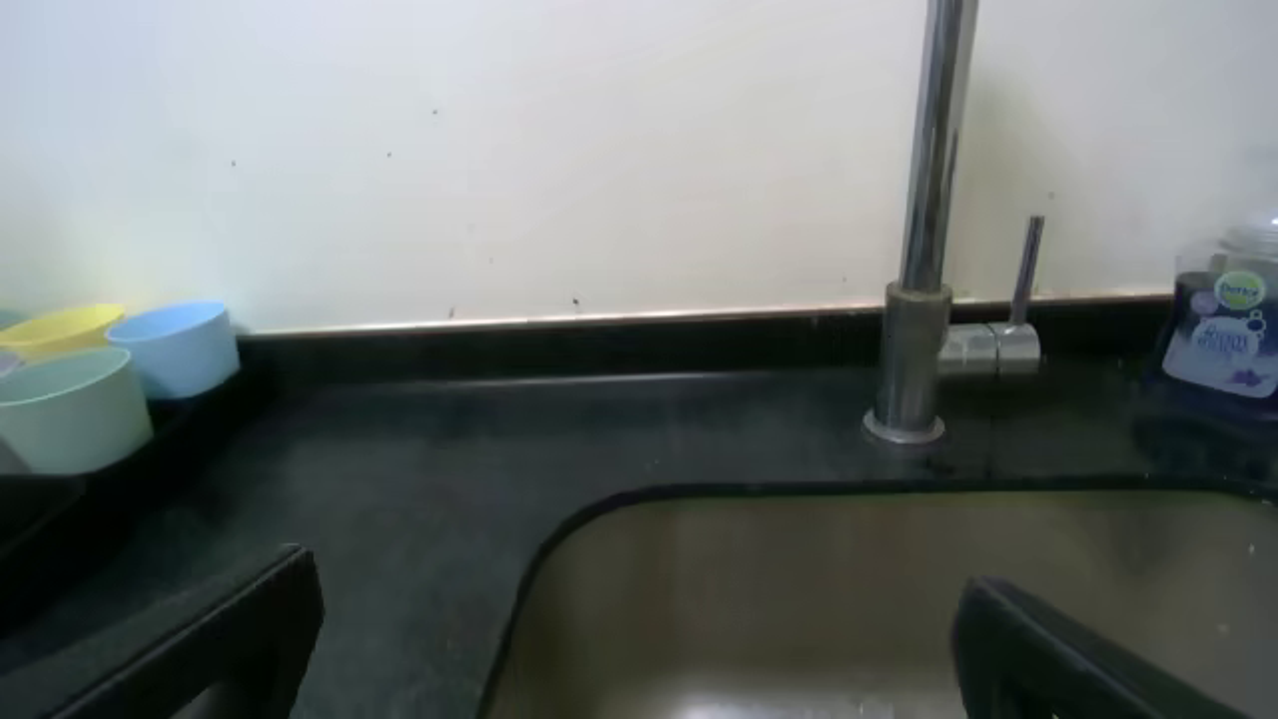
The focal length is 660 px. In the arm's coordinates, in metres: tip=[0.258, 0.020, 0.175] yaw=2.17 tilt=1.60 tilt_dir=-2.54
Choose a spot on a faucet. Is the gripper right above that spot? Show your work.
Faucet: pixel (929, 238)
Going straight down, the gripper lands: below the picture
Offset right in the picture ≈ 0.158 m
Offset up in the picture ≈ 0.301 m
Picture right, in the arm's axes = (cos(yaw), sin(yaw)) = (cos(2.17), sin(2.17)) = (-0.564, 0.826)
Picture up, in the arm's axes = (-sin(yaw), cos(yaw)) = (-0.826, -0.564)
Move = offset right × picture right + offset up × picture up = 0.158 × (-0.564, 0.826) + 0.301 × (-0.826, -0.564) = (-0.338, -0.039) m
Target = tip + move = (0.258, 0.020) + (-0.338, -0.039) = (-0.080, -0.019) m
Length of the move = √((-0.338)² + (-0.039)²) = 0.340 m
Lined up (within 0.02 m)? 0.340 ≥ 0.02, so no
